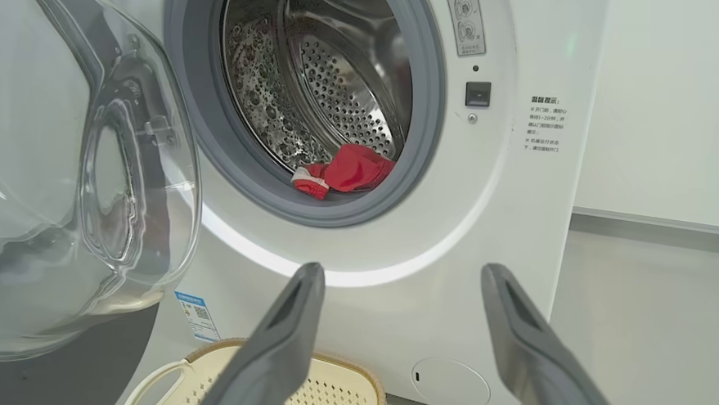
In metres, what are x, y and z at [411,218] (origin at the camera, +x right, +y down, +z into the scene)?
(0.056, 0.017, 0.428)

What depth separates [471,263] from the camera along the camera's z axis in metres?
0.402

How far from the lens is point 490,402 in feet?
1.582

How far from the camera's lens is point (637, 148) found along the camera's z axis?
0.813 metres

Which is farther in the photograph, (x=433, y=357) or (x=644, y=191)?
(x=644, y=191)

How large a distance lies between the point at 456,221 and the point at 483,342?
15.2 centimetres

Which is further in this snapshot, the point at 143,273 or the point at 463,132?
the point at 463,132

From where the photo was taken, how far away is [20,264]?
21.8 cm

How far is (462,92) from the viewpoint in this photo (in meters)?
0.351

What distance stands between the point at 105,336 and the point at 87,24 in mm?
236

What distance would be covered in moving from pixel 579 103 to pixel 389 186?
0.188 metres

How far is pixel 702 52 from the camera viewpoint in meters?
0.694

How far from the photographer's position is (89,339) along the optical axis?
317mm

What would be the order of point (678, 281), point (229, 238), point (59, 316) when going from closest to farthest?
point (59, 316) < point (229, 238) < point (678, 281)

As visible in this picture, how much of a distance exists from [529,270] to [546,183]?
3.64 inches

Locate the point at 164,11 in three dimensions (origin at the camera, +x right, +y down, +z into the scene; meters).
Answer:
(-0.201, -0.197, 0.441)

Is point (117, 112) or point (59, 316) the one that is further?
point (117, 112)

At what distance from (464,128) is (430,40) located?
0.079 metres

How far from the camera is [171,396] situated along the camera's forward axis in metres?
0.482

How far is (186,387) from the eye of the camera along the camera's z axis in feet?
1.646

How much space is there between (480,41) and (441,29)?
3.4cm

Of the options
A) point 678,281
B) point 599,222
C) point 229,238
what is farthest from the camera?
point 599,222

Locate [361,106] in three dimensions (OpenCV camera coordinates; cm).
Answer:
(0.5, -18.1, 78.5)
